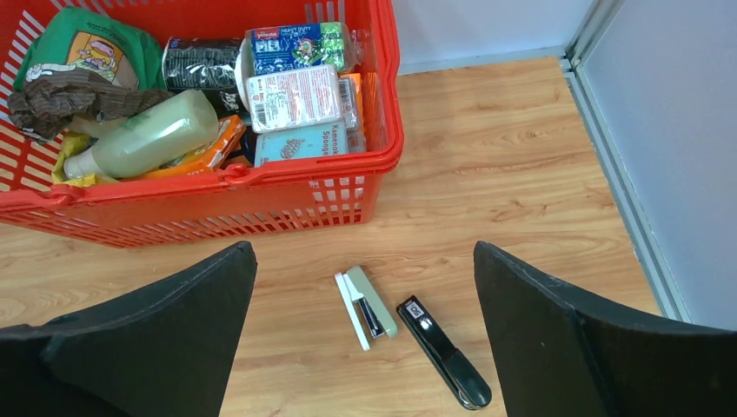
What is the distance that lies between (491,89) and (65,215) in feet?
2.02

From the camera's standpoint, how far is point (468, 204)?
551 millimetres

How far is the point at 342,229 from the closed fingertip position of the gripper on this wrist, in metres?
0.40

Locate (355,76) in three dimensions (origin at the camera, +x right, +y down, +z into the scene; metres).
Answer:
(-0.012, -0.174, 0.501)

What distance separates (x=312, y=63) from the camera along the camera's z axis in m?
0.48

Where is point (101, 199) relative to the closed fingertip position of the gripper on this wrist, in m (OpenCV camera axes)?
(-0.225, -0.024, 0.175)

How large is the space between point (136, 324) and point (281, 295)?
18.00 inches

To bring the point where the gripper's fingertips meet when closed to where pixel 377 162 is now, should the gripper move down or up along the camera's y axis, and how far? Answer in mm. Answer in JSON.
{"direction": "up", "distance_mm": 56}

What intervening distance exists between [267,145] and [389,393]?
0.34 m

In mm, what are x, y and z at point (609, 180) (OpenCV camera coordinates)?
(375, -40, 566)

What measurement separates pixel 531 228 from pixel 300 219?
0.33 meters

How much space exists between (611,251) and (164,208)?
1.872 feet

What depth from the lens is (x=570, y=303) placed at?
83 millimetres

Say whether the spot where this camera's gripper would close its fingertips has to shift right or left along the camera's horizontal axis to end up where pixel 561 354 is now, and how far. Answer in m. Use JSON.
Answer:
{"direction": "right", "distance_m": 0.049}

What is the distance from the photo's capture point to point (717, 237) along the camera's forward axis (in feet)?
1.49

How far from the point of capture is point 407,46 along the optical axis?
2.018ft

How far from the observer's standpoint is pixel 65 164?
447mm

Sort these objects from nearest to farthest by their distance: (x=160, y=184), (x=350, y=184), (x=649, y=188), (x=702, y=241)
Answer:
(x=160, y=184), (x=350, y=184), (x=702, y=241), (x=649, y=188)

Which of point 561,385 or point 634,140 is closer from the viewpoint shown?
point 561,385

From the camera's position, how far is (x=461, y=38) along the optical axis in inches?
24.32

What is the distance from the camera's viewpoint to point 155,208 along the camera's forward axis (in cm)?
39.2

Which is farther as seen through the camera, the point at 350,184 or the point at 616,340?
the point at 350,184

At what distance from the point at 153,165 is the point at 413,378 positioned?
0.41 metres

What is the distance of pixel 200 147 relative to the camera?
442mm

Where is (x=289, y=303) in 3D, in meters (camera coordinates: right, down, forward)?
(-0.102, 0.133, 0.509)

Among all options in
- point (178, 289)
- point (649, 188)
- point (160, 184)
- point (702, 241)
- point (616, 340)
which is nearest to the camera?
point (616, 340)
